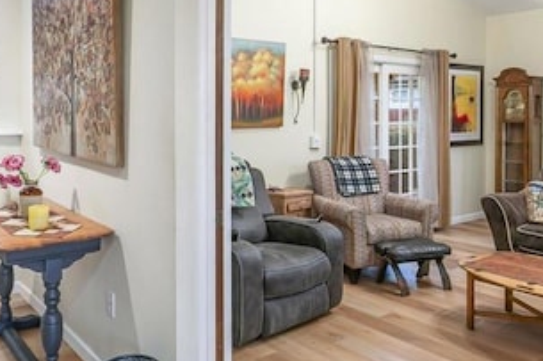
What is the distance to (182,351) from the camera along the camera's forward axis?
2.05 m

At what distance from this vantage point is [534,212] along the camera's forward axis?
15.3ft

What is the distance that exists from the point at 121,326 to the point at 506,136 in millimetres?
5610

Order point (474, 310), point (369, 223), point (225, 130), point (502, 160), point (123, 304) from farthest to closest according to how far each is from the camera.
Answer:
point (502, 160) → point (369, 223) → point (474, 310) → point (123, 304) → point (225, 130)

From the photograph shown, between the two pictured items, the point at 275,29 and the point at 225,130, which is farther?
the point at 275,29

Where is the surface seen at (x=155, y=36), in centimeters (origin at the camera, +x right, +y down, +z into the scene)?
(-47, -58, 204)

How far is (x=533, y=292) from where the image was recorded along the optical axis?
309 centimetres

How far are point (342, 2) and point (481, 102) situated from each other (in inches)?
105

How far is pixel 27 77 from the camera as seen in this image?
3467 millimetres

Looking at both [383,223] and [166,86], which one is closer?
[166,86]

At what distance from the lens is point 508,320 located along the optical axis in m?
3.53

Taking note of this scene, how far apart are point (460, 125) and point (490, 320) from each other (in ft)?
11.1

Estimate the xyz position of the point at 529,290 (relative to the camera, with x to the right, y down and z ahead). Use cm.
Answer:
(139, 58, 309)

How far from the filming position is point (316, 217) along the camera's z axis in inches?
178

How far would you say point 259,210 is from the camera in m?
3.92

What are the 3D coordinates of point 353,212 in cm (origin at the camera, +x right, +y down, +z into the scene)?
(62, 23, 421)

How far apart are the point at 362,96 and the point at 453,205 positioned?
220 centimetres

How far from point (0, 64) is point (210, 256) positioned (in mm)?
2584

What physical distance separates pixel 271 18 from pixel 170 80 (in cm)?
283

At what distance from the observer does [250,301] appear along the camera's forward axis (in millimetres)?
3178

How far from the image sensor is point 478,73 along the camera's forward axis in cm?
670

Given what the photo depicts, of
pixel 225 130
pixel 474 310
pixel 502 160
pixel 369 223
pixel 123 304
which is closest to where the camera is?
pixel 225 130

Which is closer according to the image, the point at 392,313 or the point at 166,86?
the point at 166,86
